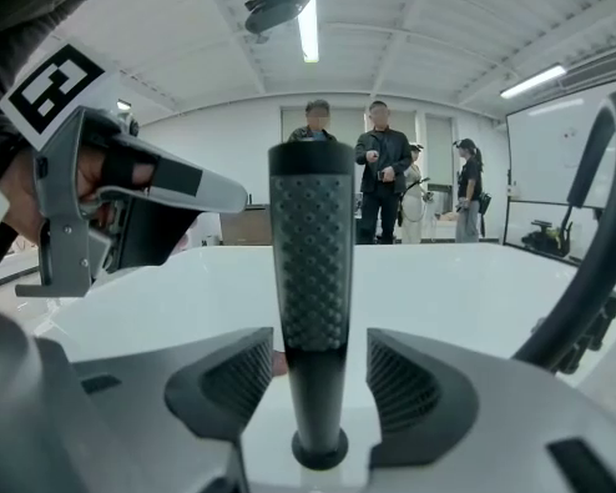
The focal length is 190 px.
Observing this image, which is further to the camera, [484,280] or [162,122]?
[162,122]

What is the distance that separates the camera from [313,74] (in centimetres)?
229.5

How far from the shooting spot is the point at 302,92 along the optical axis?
258.0 centimetres

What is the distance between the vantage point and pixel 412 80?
2176mm

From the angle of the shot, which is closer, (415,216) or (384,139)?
(384,139)

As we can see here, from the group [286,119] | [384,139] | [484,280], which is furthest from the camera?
[286,119]

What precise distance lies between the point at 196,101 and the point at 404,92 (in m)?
3.738

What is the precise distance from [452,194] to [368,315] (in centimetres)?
377.4

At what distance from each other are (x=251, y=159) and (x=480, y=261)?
10.970 ft

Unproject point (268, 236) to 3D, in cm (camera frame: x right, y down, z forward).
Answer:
(-59.5, -14.7, 281.4)

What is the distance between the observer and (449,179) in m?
2.992

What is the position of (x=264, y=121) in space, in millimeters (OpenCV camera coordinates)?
(-772, -2148, 2836)

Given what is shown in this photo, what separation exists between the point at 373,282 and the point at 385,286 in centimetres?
5.4

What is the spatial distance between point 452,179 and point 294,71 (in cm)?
345.9

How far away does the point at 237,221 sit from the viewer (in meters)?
2.746

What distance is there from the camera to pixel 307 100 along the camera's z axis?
8.910 feet

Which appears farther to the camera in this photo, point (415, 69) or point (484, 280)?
point (415, 69)

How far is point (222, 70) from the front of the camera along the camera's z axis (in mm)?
2009

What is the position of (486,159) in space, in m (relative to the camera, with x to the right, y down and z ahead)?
(3.633, -1.732, 2.647)

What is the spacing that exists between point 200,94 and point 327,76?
225.8 cm

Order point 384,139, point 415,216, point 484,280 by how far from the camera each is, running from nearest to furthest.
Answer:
point 484,280
point 384,139
point 415,216

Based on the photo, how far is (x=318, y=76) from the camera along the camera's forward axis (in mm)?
2365

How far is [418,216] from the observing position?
7.591 ft
